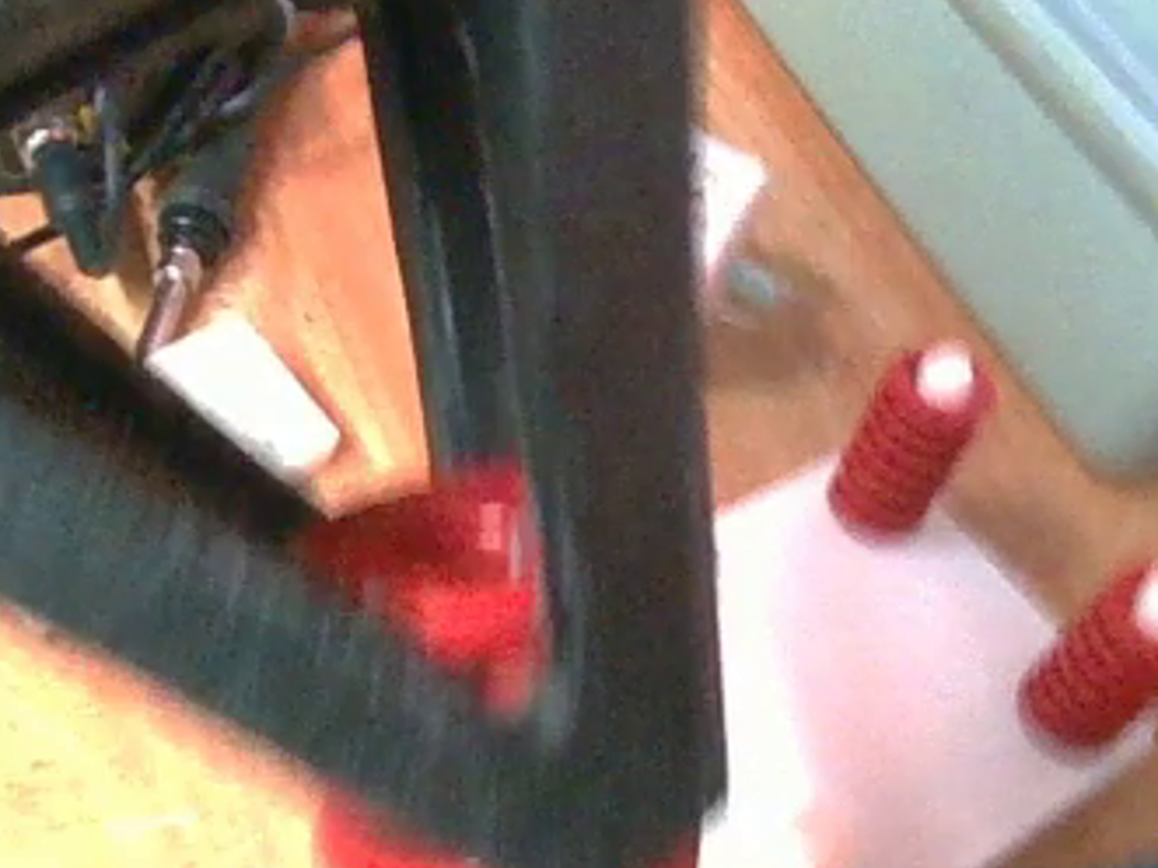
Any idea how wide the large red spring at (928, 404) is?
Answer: 2.8 cm.
